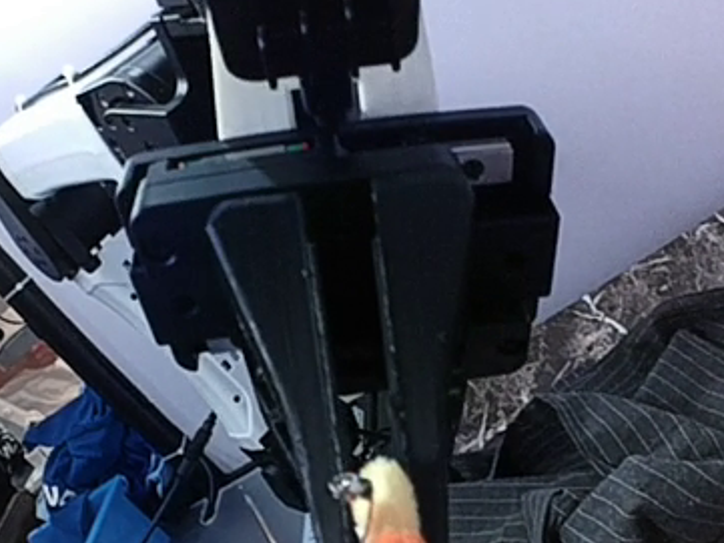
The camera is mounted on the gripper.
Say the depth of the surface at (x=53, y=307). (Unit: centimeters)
The camera is 75.2 cm from the surface at (x=53, y=307).
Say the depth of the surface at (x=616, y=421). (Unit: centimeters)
The camera is 38.9 cm from the surface at (x=616, y=421).
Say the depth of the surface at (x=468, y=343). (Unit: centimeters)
The camera is 17.4 cm from the surface at (x=468, y=343).
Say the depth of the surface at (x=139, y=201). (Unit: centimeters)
The camera is 14.3 cm from the surface at (x=139, y=201).
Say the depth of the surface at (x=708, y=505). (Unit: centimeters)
The camera is 27.1 cm from the surface at (x=708, y=505).
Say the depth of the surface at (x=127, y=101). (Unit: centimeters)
The camera is 26.8 cm from the surface at (x=127, y=101).
